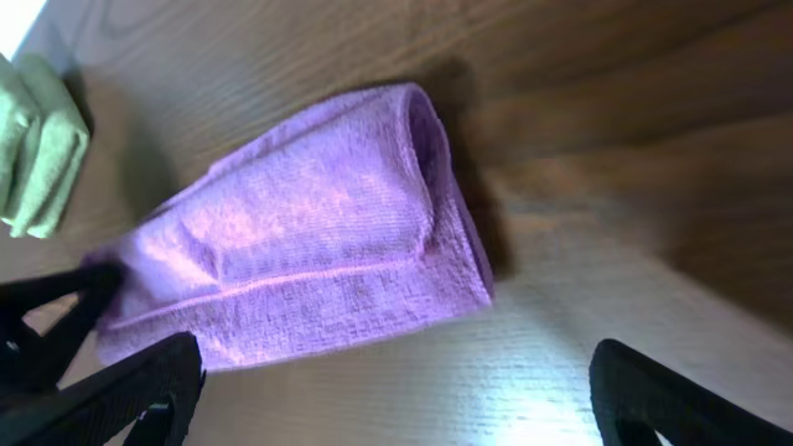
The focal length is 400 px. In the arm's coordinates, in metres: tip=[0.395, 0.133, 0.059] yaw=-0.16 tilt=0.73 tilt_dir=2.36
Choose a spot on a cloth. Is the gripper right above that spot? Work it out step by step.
Cloth: at (310, 255)
Where the gripper would land: (503, 309)
Error right in the image ≈ -0.086 m
Error up in the image ≈ 0.016 m
Image right, in the arm's axes = (cos(yaw), sin(yaw)) = (cos(-0.16), sin(-0.16)) = (0.987, -0.159)
Image up, in the arm's axes = (-sin(yaw), cos(yaw)) = (0.159, 0.987)
Move = error right · image right + error up · image up = -0.086 · (0.987, -0.159) + 0.016 · (0.159, 0.987) = (-0.082, 0.029) m
Target = tip + move = (0.395, 0.133) + (-0.082, 0.029) = (0.313, 0.162) m
Length of the move = √((-0.082)² + 0.029²) = 0.087 m
Lined up (within 0.02 m)? 0.087 ≥ 0.02, so no
